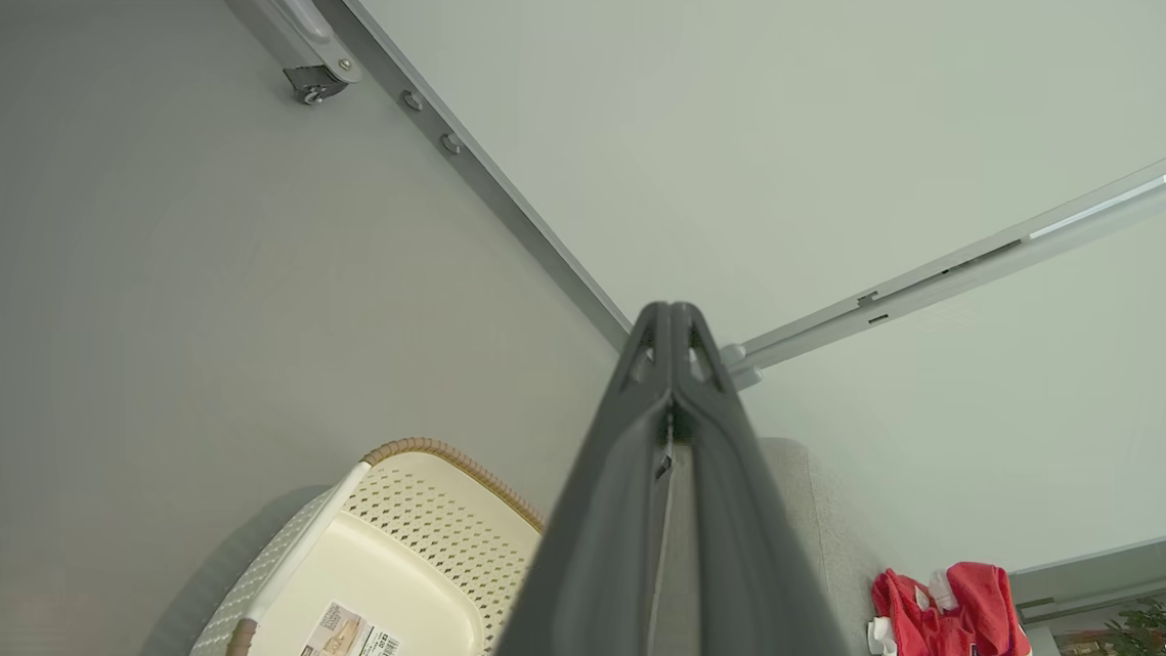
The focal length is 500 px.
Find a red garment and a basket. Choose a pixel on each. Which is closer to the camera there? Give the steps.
Red garment: pixel (966, 641), depth ≈ 53.6 cm
Basket: pixel (375, 589), depth ≈ 46.6 cm
Depths: 46.6 < 53.6
Closer: basket
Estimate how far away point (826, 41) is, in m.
0.66
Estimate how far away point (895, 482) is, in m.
1.12
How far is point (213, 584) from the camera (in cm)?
38.2
